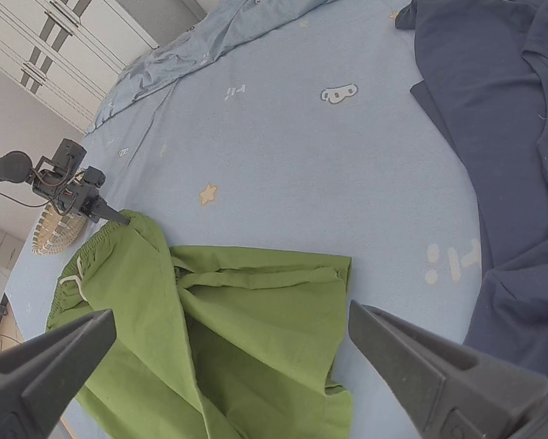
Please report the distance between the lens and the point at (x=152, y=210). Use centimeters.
41.2 centimeters

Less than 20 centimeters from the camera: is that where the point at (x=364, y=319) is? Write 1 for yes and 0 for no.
1

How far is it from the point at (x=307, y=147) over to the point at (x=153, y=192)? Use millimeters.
301 millimeters

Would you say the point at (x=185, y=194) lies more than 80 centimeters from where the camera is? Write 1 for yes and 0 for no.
0

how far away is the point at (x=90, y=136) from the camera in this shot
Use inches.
40.6 inches

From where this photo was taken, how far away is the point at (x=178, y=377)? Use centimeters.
21.3 centimeters

